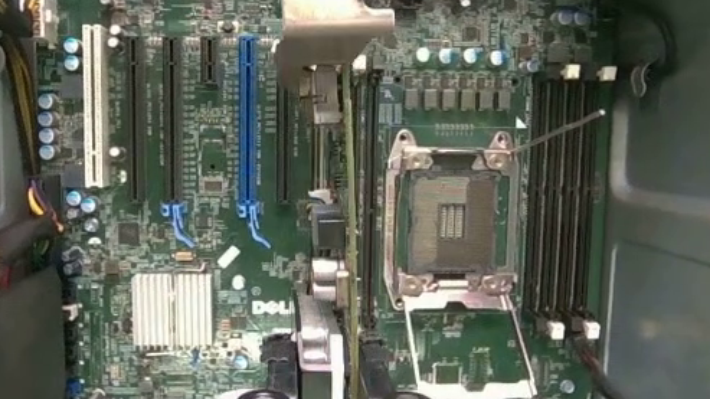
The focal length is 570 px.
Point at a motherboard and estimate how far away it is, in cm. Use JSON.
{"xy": [177, 143], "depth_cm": 30.5}
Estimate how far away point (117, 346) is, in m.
0.321
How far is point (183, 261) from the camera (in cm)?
31.8
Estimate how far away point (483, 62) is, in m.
0.315
